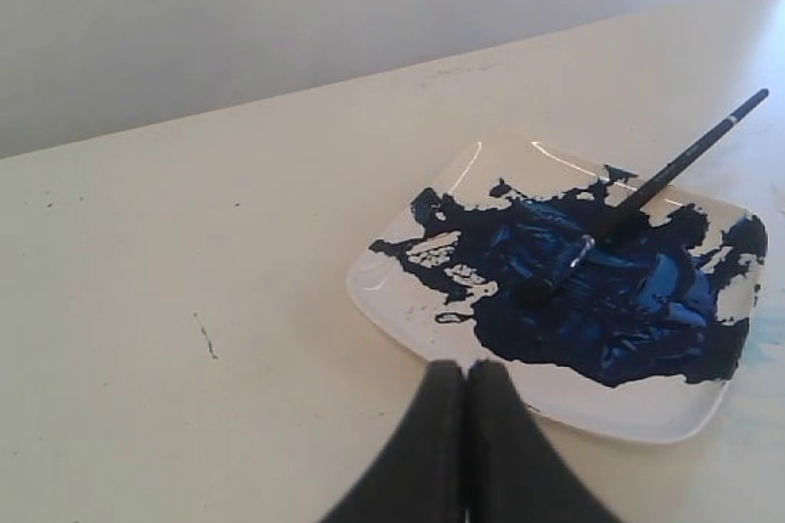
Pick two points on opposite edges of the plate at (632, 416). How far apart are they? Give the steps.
Actual size ≈ 23.6 cm
Opposite edges: (386, 229), (740, 344)
Apparent size = √((740 - 386)² + (344 - 229)²) = 372 px
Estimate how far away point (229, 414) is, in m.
0.387
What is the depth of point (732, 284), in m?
0.464
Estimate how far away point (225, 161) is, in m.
0.561
